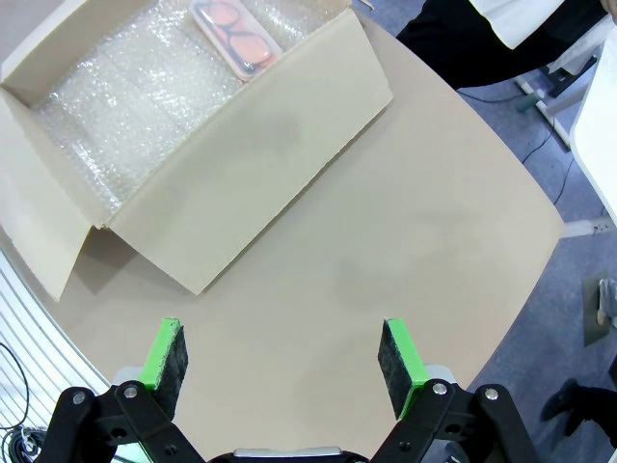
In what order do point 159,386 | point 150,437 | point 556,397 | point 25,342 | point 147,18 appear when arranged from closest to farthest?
point 150,437 < point 159,386 < point 25,342 < point 147,18 < point 556,397

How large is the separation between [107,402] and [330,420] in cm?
34.9

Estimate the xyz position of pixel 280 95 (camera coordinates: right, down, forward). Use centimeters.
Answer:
(-2.8, -13.8, 31.8)

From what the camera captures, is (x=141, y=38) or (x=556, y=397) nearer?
(x=141, y=38)

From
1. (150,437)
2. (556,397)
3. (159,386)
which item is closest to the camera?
(150,437)

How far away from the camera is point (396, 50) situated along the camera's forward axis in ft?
1.43

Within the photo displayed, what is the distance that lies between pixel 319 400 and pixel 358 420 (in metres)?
0.06

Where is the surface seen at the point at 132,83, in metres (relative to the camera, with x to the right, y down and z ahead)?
(-0.226, -0.198, 0.373)

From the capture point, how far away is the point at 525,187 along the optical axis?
442 millimetres

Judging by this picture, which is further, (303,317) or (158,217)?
(303,317)

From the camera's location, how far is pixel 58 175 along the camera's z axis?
10.54 inches

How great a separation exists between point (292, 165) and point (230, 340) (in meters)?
0.20

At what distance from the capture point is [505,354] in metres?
1.26

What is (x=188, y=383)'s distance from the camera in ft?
1.17

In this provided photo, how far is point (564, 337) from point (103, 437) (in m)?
1.84

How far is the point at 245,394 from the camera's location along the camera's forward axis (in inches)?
14.35

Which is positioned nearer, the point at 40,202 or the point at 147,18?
the point at 40,202

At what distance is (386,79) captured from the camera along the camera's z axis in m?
0.39

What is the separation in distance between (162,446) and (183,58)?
0.44 meters

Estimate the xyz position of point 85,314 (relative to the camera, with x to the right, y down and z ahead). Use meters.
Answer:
(-0.269, 0.093, 0.348)

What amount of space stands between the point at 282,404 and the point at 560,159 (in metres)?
1.79

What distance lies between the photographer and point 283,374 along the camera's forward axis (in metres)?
0.37

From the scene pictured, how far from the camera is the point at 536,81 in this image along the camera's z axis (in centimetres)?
145.0
